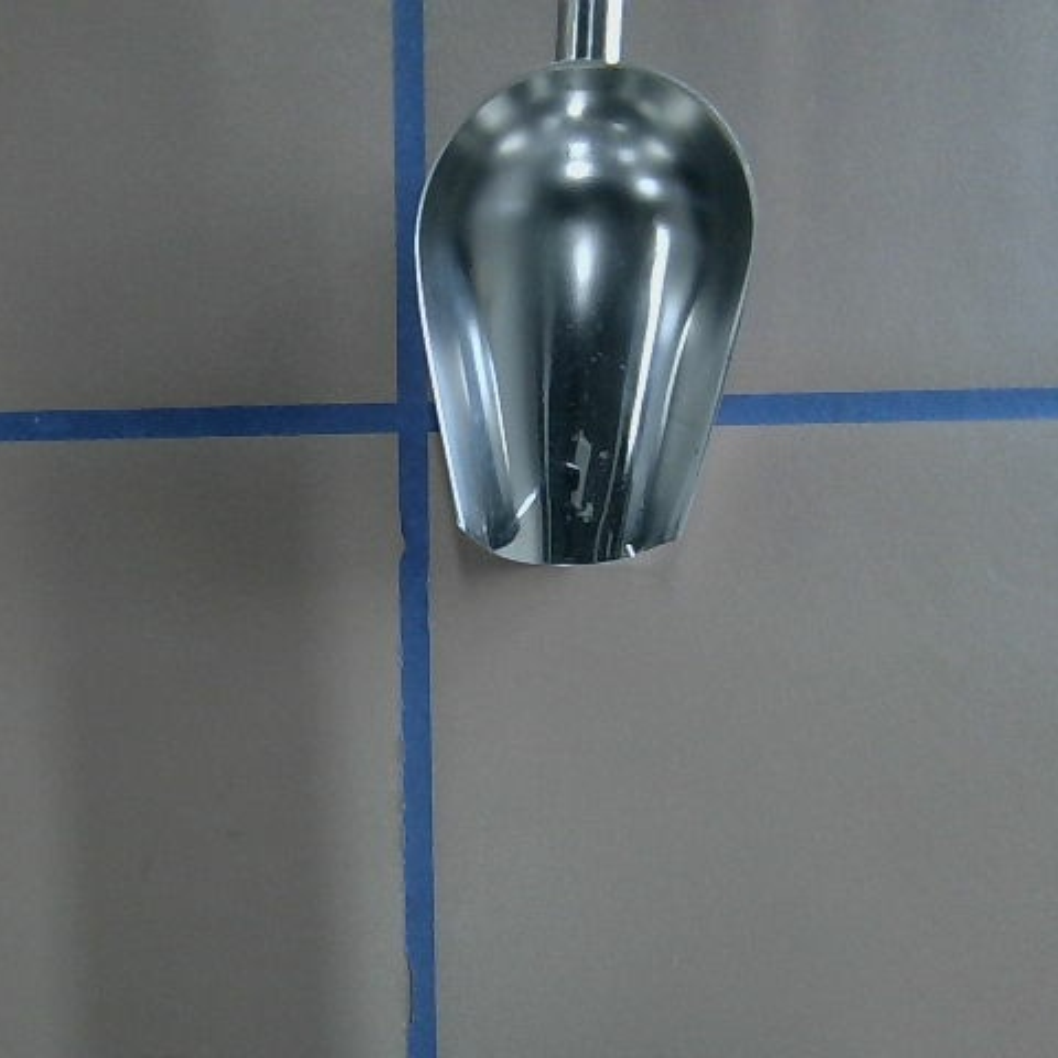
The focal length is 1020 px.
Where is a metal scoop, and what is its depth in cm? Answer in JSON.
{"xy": [585, 309], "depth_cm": 30.4}
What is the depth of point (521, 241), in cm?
30.2
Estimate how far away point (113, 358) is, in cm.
34.2
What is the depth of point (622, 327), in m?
0.304
